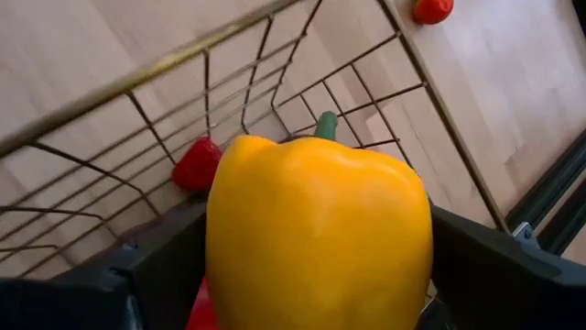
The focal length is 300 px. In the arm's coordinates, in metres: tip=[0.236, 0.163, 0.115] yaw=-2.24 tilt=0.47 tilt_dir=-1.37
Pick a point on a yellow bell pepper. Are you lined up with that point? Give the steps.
Yellow bell pepper: pixel (318, 234)
Going straight down, the gripper lands at: (320, 215)
Gap right in the image: about -0.016 m
Gap up in the image: about 0.003 m
Image right, in the arm's axes = (cos(yaw), sin(yaw)) = (cos(-2.24), sin(-2.24)) = (-0.620, -0.784)
Image up, in the arm's axes = (-sin(yaw), cos(yaw)) = (0.784, -0.620)
Move = gap right * image right + gap up * image up = -0.016 * (-0.620, -0.784) + 0.003 * (0.784, -0.620) = (0.012, 0.011) m
Goal = tip + move = (0.236, 0.163) + (0.012, 0.011) = (0.248, 0.174) m
Distance to move = sqrt(0.012^2 + 0.011^2) = 0.016 m
Lined up (within 0.02 m)? 0.016 < 0.02, so yes
